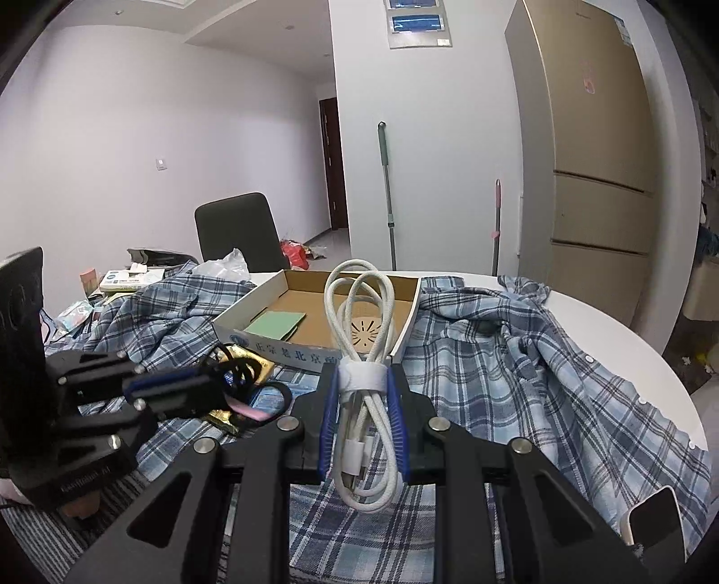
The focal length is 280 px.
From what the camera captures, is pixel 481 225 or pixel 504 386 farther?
pixel 481 225

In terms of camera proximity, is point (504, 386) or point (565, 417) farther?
point (504, 386)

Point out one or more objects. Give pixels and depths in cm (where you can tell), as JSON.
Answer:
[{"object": "round white table", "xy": [623, 350]}, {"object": "rumpled blue plaid shirt", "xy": [517, 360], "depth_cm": 23.2}, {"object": "coiled white braided charging cable", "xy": [360, 315]}]

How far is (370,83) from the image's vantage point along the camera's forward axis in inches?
44.26

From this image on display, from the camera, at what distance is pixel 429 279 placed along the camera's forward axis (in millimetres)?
494

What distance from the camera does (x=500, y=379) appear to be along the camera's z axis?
25.0 centimetres

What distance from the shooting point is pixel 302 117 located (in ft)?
10.288

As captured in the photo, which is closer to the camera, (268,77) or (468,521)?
(468,521)

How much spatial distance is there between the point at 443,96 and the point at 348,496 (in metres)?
1.525

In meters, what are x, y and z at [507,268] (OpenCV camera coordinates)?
(0.818, -0.173, 1.351)

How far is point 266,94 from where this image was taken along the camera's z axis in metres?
2.345

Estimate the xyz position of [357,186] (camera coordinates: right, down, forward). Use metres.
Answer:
(-0.004, -0.617, 1.410)

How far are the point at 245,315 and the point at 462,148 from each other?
1294mm

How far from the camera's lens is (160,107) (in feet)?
4.003

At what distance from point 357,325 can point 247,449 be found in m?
0.276

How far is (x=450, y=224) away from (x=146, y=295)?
1350mm

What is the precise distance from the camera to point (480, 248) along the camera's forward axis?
1356mm

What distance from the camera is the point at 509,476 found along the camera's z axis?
57 millimetres
